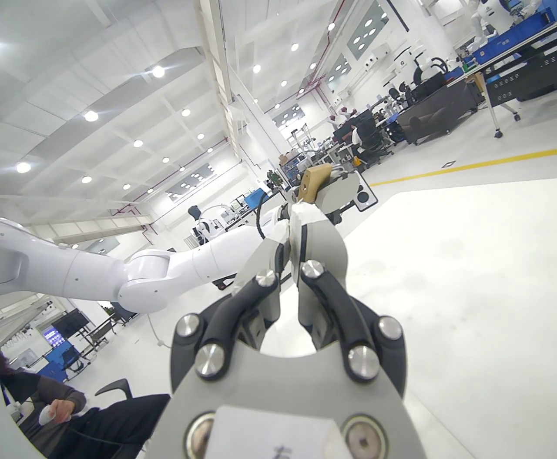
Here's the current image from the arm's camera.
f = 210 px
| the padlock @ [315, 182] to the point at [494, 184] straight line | 1.6 feet |
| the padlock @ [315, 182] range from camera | 0.7 feet |
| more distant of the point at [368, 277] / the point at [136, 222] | The point at [136, 222] |
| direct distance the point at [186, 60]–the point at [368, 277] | 15.0 feet |
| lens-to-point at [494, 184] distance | 1.4 feet |
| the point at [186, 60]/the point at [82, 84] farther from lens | The point at [186, 60] |
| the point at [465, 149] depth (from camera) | 8.3 feet |
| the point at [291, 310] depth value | 1.9 feet |
